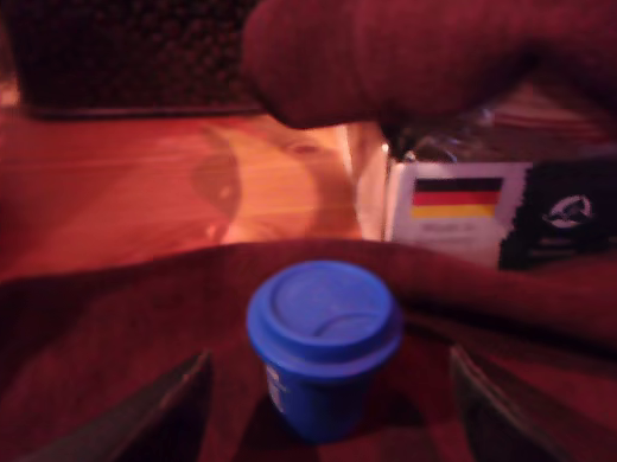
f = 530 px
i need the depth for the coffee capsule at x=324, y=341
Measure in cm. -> 11.3 cm.
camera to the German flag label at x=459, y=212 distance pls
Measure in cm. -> 16.7 cm.
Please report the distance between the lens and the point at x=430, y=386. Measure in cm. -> 15.2 cm.
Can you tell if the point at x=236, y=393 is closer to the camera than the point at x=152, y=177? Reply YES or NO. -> YES.
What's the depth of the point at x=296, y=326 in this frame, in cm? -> 11.7 cm.
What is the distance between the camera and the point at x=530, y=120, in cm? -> 15.1 cm.
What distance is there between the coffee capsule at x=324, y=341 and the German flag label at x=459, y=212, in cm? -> 7.5 cm.
